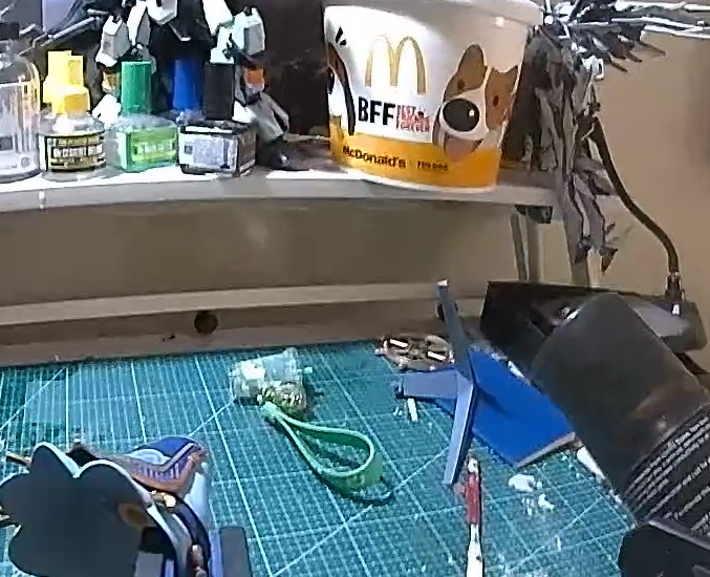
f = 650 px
- If I'm looking through this camera, how far away is the shelf at (199, 187), in mm?
- About 423 mm from the camera.
- Give the pixel coordinates of a red-white pen.
- (474, 574)
